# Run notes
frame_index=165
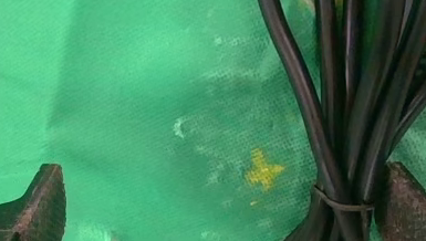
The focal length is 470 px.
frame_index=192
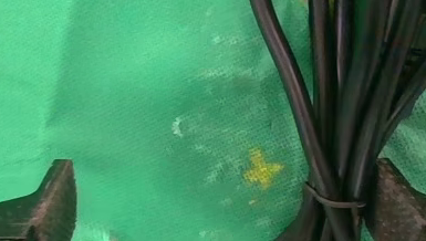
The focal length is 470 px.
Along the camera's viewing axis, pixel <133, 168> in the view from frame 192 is 19.4 cm out.
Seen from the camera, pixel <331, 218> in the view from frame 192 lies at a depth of 15.3 cm.
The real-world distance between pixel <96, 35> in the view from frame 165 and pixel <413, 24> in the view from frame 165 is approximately 11.2 cm.
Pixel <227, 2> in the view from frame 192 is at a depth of 17.8 cm.
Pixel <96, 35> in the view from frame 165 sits 18.6 cm from the camera.
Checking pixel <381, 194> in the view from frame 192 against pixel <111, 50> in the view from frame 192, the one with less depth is pixel <381, 194> in the view from frame 192.
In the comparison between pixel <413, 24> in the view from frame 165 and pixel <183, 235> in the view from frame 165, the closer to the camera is pixel <413, 24> in the view from frame 165.
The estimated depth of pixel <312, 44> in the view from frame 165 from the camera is 17.3 cm.
